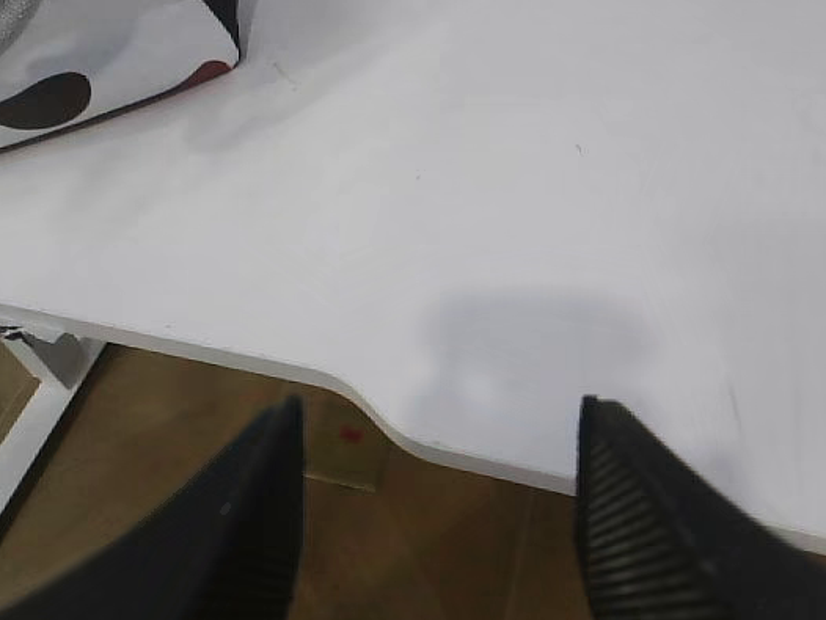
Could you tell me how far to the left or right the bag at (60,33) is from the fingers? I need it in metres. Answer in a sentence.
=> Centering the tool tip on the bag at (60,33) calls for a sideways translation of 0.195 metres left.
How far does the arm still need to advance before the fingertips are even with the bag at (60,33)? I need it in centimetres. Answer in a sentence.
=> The bag at (60,33) lies ahead of the gripper tips, along the gripper axis, by 34.3 centimetres.
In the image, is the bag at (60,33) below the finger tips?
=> No.
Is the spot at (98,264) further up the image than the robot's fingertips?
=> Yes.
